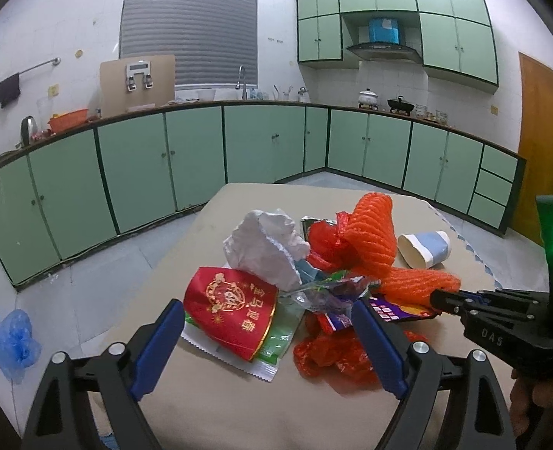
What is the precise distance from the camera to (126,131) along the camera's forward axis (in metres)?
1.034

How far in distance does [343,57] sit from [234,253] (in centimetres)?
266.5

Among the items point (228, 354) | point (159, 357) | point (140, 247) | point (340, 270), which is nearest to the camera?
point (159, 357)

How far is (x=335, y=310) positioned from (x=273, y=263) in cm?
6.9

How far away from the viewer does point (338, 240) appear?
24.2cm

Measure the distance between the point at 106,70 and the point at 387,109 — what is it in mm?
2700

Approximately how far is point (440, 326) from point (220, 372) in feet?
0.818

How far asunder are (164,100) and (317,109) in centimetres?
147.8

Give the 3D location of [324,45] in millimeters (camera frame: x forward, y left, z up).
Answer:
(2008, -564, 2045)

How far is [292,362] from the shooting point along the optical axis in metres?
0.182

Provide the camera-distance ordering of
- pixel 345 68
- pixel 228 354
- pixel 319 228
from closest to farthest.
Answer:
pixel 228 354, pixel 319 228, pixel 345 68

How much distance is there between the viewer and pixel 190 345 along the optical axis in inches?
7.59

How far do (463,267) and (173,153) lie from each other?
1.500 meters

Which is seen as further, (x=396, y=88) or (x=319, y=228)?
(x=396, y=88)

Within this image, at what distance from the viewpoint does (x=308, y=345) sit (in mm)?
188

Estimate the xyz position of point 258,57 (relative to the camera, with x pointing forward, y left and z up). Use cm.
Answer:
(197.0, 17.0, 176.7)

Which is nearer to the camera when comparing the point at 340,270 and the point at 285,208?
the point at 340,270

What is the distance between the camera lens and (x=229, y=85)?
6.204 ft

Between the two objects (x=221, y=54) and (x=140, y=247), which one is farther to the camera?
(x=221, y=54)

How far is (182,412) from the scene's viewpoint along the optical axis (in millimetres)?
132

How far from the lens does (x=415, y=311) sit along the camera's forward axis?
176mm

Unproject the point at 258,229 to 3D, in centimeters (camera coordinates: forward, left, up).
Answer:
(20.1, 1.5, -0.4)

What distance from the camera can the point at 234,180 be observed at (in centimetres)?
174.4
